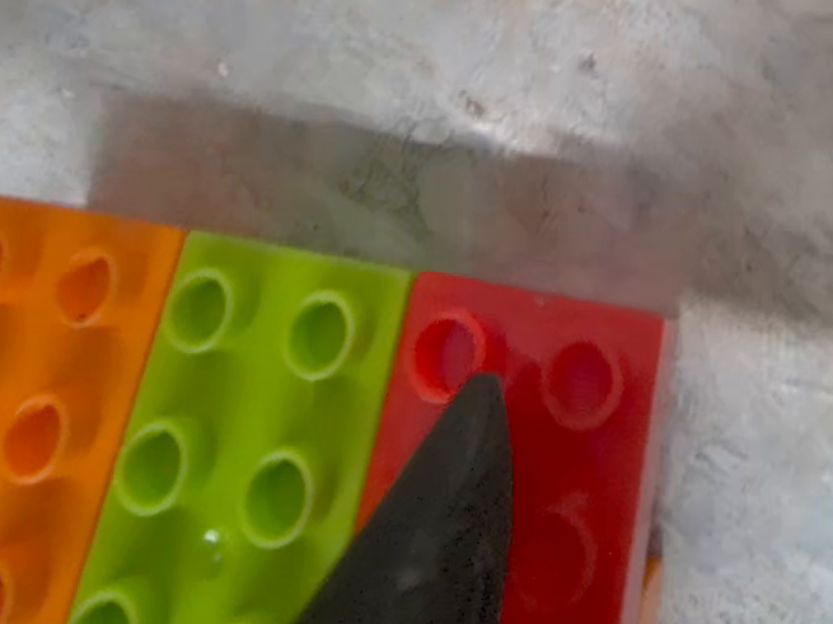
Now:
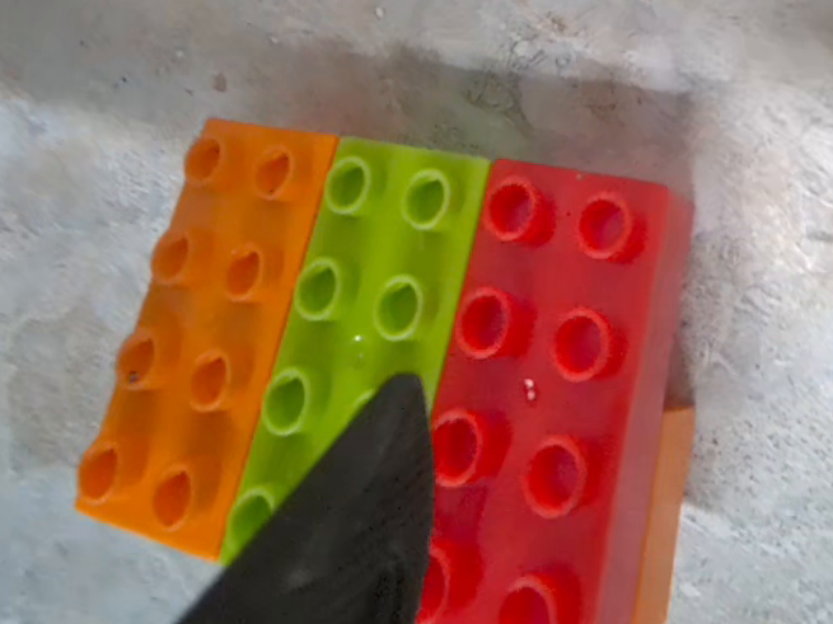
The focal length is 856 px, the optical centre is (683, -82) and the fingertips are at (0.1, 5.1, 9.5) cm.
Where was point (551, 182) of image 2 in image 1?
[499, 311]
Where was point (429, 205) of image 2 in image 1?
[322, 340]
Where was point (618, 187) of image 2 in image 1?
[598, 323]
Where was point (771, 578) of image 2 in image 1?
out of view
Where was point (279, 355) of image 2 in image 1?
[90, 560]
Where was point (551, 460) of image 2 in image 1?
out of view
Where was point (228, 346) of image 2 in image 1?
[8, 550]
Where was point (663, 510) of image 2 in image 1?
out of view
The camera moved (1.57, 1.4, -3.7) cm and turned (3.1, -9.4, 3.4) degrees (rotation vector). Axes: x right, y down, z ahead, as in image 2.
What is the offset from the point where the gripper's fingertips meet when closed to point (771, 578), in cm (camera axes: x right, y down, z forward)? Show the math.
Same point in image 1: out of view, so can't triangulate
Estimated depth ≈ 15.9 cm
Right of the camera ≈ 1.7 cm
Down from the camera ≈ 11.4 cm
Offset = (right, down, depth) - fingertips = (1.7, 11.4, 15.9) - (0.1, 5.1, 9.5) = (1.6, 6.3, 6.4) cm
Would the fingertips close on that exact spot? no
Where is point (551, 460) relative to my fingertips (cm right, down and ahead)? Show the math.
Same point in image 1: out of view, so can't triangulate
Estimated depth ≈ 12.2 cm
Right of the camera ≈ -1.9 cm
Down from the camera ≈ 7.2 cm
Offset = (right, down, depth) - fingertips = (-1.9, 7.2, 12.2) - (0.1, 5.1, 9.5) = (-2.0, 2.1, 2.7) cm
Would the fingertips close on that exact spot? no
